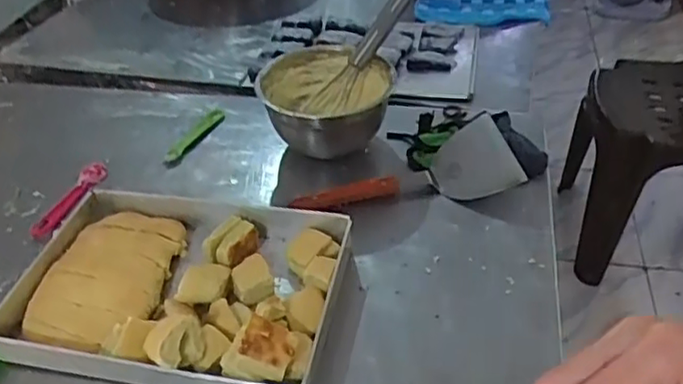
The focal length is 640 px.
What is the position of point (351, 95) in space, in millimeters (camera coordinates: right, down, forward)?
(13, -122, 813)

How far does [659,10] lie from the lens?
2.392m

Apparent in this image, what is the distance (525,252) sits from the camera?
673 millimetres

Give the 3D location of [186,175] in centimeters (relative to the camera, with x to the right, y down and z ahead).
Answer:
(-19.4, -2.1, 79.9)

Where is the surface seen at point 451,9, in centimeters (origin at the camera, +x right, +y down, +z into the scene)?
(20.0, -33.2, 116.3)

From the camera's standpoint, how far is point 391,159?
79.5 centimetres

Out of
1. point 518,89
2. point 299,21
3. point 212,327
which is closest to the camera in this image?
point 212,327

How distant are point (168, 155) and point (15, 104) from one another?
0.977ft

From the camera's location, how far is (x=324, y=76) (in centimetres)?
87.3

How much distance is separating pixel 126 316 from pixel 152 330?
4.6 centimetres

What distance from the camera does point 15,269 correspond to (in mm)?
691

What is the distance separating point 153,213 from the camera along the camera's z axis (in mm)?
724

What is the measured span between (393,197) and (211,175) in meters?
0.238

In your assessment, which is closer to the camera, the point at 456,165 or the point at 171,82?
the point at 456,165

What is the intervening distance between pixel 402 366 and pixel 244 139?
417 mm

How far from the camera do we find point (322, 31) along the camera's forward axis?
1089 millimetres

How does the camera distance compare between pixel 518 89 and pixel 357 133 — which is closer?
pixel 357 133

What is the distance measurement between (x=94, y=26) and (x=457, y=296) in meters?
0.898

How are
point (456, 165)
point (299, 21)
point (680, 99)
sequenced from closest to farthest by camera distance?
point (456, 165), point (299, 21), point (680, 99)

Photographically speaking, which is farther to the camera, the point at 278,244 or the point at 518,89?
the point at 518,89

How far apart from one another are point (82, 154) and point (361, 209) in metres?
0.396

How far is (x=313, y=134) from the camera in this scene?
0.756 meters

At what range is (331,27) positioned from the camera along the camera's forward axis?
1087 mm
